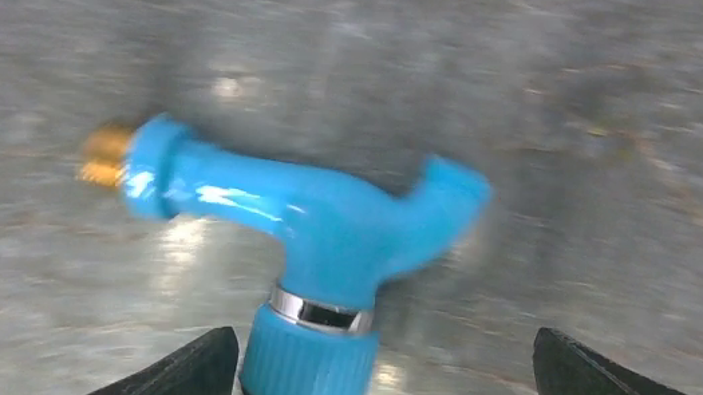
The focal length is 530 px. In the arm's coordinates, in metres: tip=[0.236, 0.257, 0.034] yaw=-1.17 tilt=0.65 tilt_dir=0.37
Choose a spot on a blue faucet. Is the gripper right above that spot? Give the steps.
Blue faucet: pixel (316, 232)
Spot straight below the gripper: (383, 316)
Gap right in the image: about -0.018 m
Gap up in the image: about 0.032 m
Image right, in the arm's axes = (cos(yaw), sin(yaw)) = (cos(-1.17), sin(-1.17)) = (0.390, -0.921)
Image up, in the arm's axes = (-sin(yaw), cos(yaw)) = (0.921, 0.390)
Move = gap right * image right + gap up * image up = -0.018 * (0.390, -0.921) + 0.032 * (0.921, 0.390) = (0.022, 0.029) m
Target = tip + move = (0.236, 0.257) + (0.022, 0.029) = (0.258, 0.286) m
Distance to move = sqrt(0.022^2 + 0.029^2) = 0.036 m
Lined up (within 0.02 m)? 0.036 >= 0.02, so no
